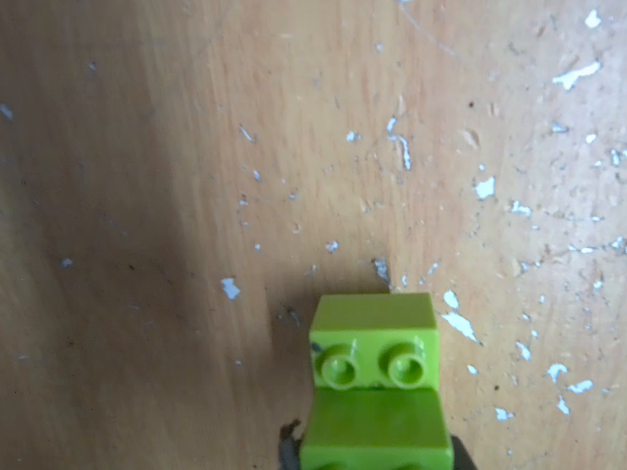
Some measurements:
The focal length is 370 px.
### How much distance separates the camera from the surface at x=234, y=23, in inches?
From the viewpoint of this photo, the surface at x=234, y=23 is 4.2in away.

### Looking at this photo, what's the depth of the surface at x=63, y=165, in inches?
The depth of the surface at x=63, y=165 is 5.1in.

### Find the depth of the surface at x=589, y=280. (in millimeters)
From where the picture was taken, the surface at x=589, y=280 is about 109mm away.

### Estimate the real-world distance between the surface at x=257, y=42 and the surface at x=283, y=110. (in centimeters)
From the surface at x=257, y=42 to the surface at x=283, y=110 it is 1.8cm.

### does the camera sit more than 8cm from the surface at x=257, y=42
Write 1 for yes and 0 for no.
1

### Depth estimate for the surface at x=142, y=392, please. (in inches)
The distance between the lens and the surface at x=142, y=392 is 6.0in.

